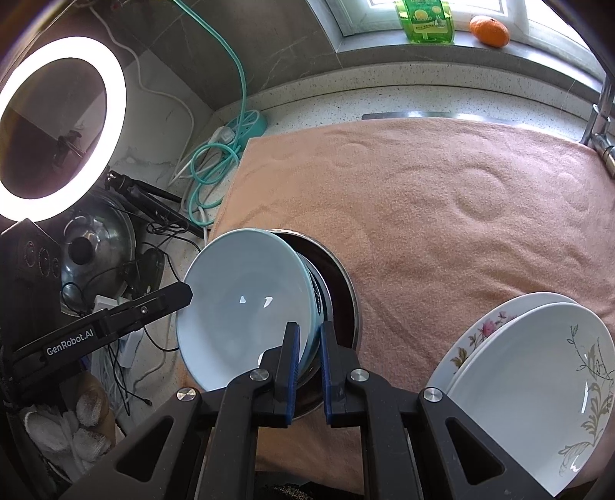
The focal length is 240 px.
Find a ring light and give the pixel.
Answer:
(62, 127)

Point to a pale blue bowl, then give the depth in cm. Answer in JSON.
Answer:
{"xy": [246, 307], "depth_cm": 16.2}

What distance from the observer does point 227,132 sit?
40.1 centimetres

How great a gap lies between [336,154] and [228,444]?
0.997 ft

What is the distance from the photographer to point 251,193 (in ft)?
1.026

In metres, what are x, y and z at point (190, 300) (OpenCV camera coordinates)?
(-0.088, 0.025, 0.159)

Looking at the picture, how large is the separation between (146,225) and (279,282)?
0.534 metres

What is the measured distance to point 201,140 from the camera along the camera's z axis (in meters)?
0.479

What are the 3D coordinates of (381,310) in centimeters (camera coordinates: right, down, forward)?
(6.3, 3.8, 19.8)

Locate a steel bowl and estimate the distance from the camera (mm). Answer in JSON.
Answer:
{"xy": [348, 292], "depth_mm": 145}

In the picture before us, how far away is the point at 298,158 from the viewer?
0.301 metres

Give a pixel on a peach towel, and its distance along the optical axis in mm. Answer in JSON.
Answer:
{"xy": [441, 215], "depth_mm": 197}

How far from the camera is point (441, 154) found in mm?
214

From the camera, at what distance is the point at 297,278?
141mm

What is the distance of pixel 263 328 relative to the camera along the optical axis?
15.6cm

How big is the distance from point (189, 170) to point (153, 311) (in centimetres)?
34.9

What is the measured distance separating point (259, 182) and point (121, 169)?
0.311 m

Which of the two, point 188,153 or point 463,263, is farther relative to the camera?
point 188,153

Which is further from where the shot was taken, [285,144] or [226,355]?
[285,144]

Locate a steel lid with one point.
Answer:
[100, 246]

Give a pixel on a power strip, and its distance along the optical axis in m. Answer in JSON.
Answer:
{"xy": [246, 127], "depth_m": 0.411}

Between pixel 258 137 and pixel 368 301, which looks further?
pixel 258 137

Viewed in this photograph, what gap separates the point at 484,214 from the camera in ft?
0.584
